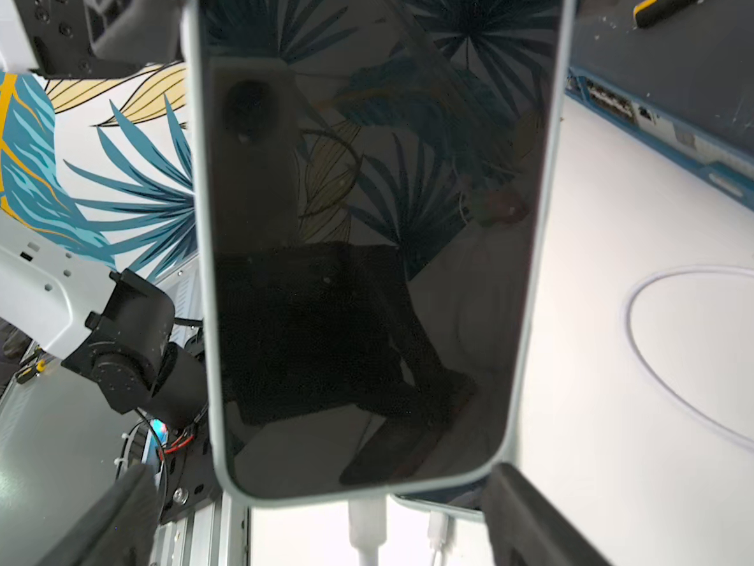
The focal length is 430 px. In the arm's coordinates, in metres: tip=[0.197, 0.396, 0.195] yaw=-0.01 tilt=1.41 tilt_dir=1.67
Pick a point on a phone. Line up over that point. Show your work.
Phone: pixel (373, 194)
Spot straight below the gripper: (339, 500)
Offset right in the image ≈ 0.036 m
Offset up in the image ≈ 0.030 m
Image right, in the arm's axes = (cos(yaw), sin(yaw)) = (cos(-0.01), sin(-0.01)) = (1.000, -0.010)
Image up, in the arm's axes = (-sin(yaw), cos(yaw)) = (0.010, 1.000)
Move = offset right · image right + offset up · image up = 0.036 · (1.000, -0.010) + 0.030 · (0.010, 1.000) = (0.036, 0.030) m
New position = tip + move = (0.197, 0.396) + (0.036, 0.030) = (0.233, 0.426) m
Distance to move = √(0.036² + 0.030²) = 0.047 m
Lined up before moving (within 0.02 m)? 0.047 ≥ 0.02, so no
